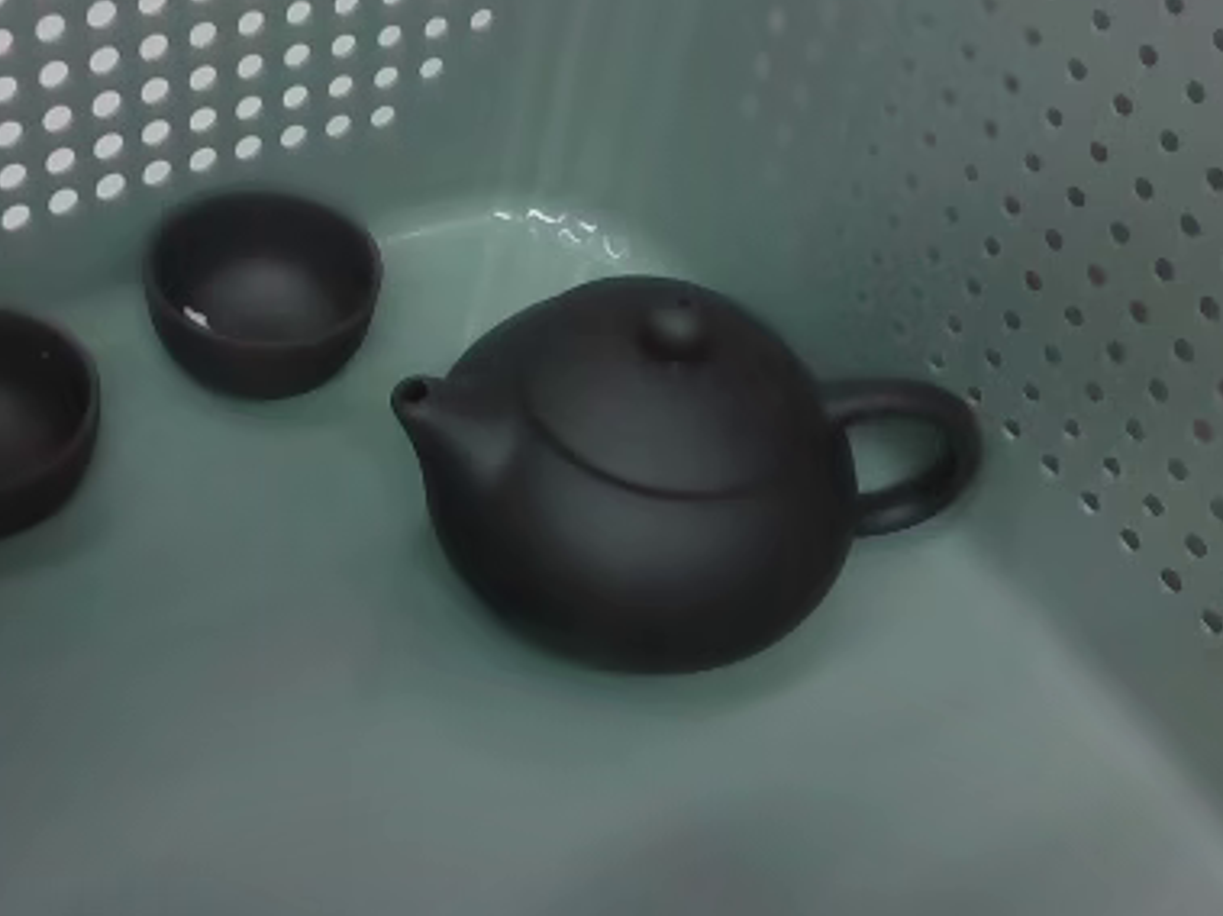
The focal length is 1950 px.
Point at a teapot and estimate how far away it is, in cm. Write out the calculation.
Pixel: (659, 511)
Opposite edges: (588, 286), (792, 626)
Size in the image = √((792 − 588)² + (626 − 286)²) = 397 px
Actual size ≈ 7.4 cm
Distance from the camera = focal length × actual size / size in the image = 1950 × 7.4 / 397 = 36.3 cm
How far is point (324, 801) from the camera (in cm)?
35.1
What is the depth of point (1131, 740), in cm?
37.6
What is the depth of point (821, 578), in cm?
36.7
